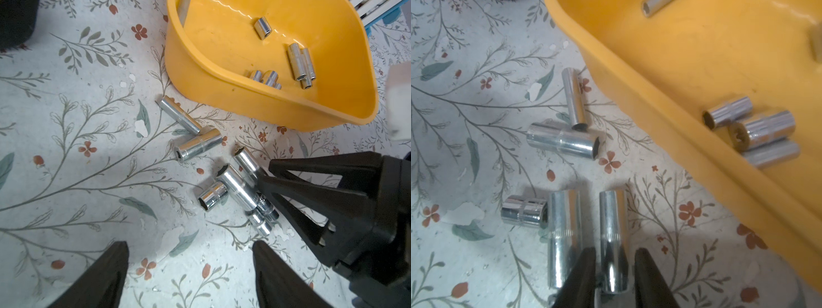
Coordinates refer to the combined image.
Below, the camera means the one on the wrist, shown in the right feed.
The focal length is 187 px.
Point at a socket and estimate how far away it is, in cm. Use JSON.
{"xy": [612, 216], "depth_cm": 10.9}
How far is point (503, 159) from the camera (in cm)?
14.2
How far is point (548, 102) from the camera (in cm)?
15.2
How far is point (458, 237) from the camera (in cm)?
12.9
